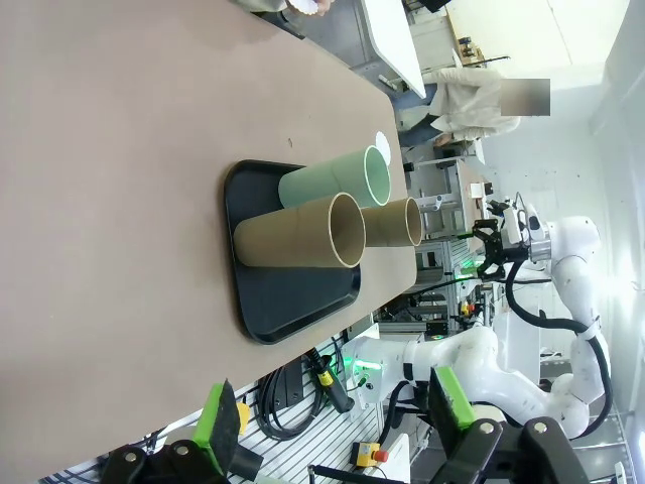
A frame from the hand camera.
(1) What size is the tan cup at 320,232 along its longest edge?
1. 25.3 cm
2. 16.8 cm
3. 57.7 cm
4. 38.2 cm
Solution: 2.
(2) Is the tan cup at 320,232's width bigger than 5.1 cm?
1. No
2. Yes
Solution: 2.
